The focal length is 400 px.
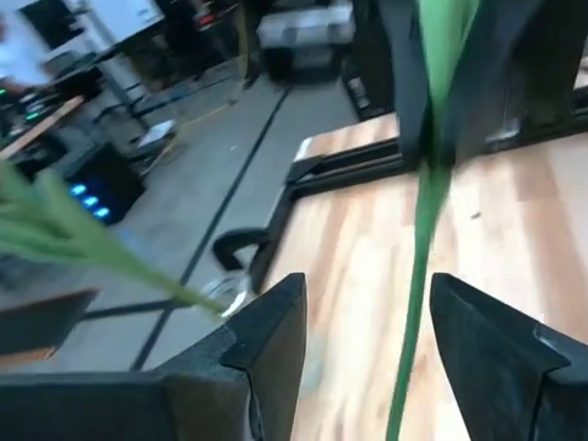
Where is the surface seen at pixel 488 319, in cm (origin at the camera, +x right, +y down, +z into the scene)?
(3.7, 1.9, 7.3)

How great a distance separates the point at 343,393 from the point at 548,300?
0.198 metres

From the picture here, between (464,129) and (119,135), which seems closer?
(464,129)

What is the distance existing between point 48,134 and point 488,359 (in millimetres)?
4302

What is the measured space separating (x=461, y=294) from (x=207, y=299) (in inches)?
10.25

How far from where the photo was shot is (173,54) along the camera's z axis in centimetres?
495.7

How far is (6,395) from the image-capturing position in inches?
1.48

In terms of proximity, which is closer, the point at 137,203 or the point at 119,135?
the point at 137,203

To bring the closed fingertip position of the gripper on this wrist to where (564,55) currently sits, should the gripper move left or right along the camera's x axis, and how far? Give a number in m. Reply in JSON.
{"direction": "right", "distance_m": 0.066}

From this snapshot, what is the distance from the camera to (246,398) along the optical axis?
0.057 m

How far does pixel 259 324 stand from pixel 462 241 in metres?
0.387

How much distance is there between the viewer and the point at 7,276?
3.406 meters

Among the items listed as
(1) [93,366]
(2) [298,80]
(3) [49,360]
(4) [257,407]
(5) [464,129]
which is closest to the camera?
(4) [257,407]

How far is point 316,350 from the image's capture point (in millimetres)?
383

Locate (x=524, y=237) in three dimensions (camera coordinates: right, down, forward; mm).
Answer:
(233, 17, 378)

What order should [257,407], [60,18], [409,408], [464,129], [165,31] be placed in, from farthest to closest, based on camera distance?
[165,31] > [60,18] > [409,408] > [464,129] > [257,407]

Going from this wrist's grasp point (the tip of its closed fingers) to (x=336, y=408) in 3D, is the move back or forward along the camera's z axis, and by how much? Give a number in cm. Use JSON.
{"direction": "forward", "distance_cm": 24.0}

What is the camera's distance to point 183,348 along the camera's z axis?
185.8 centimetres

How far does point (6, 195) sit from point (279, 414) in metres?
0.231

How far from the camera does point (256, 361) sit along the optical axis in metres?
0.062

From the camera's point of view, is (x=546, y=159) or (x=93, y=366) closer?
(x=546, y=159)

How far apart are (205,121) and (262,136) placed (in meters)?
1.268

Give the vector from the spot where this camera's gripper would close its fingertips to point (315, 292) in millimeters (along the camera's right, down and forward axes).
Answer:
(6, 64, 360)

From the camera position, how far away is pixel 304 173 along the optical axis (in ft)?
2.136

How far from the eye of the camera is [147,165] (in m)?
4.026

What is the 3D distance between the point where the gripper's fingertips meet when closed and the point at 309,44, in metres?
0.122

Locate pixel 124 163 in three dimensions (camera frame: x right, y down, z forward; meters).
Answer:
(-1.407, -0.476, 3.464)
